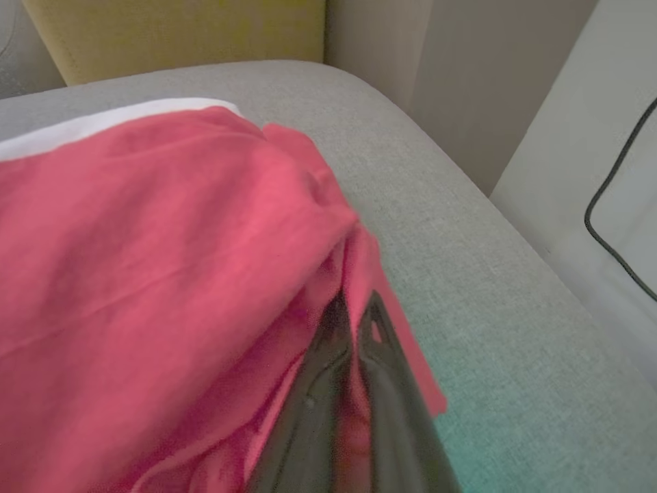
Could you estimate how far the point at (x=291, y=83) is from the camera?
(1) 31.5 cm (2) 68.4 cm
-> (1) 31.5 cm
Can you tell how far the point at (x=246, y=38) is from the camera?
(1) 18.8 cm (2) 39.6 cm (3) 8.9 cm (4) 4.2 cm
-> (2) 39.6 cm
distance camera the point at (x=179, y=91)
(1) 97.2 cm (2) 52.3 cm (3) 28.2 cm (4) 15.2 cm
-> (3) 28.2 cm
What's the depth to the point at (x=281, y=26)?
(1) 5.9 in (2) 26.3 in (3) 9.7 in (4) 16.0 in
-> (4) 16.0 in
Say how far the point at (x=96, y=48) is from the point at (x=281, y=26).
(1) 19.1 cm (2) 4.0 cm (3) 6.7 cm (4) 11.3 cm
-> (1) 19.1 cm
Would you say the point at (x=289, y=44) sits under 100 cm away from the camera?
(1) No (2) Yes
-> (2) Yes
